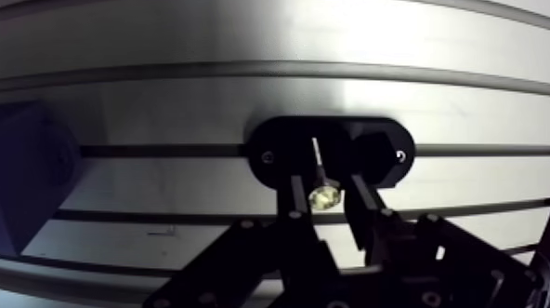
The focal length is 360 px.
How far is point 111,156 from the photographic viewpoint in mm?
216

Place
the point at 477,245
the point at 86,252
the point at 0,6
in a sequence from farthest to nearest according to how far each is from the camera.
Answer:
the point at 86,252
the point at 0,6
the point at 477,245

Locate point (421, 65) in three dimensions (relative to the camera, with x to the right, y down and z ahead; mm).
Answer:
(90, -54, 202)

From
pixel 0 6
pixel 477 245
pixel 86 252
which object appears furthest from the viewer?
pixel 86 252

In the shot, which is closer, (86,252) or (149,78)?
(149,78)

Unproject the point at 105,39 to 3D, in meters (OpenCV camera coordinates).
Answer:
(-0.100, -0.068, 0.186)

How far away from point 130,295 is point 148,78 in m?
0.18

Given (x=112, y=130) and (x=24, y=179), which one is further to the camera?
(x=112, y=130)

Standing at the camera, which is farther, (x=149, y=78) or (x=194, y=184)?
(x=194, y=184)

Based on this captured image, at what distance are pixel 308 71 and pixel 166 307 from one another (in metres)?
0.16

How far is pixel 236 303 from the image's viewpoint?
0.379 ft

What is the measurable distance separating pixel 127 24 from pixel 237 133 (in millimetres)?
93

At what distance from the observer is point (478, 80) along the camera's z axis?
0.701 feet

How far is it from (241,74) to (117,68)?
7.7 cm

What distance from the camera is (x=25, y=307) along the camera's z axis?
253 mm

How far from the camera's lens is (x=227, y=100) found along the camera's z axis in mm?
205

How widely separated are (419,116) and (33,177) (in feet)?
0.80

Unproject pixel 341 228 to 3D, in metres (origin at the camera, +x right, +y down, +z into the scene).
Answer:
(0.047, 0.052, 0.243)

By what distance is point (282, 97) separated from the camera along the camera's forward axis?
206mm

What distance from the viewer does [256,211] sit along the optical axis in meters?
0.23

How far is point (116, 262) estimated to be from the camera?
0.25 meters

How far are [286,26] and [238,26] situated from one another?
2.7 cm

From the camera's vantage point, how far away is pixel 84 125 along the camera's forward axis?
205 mm
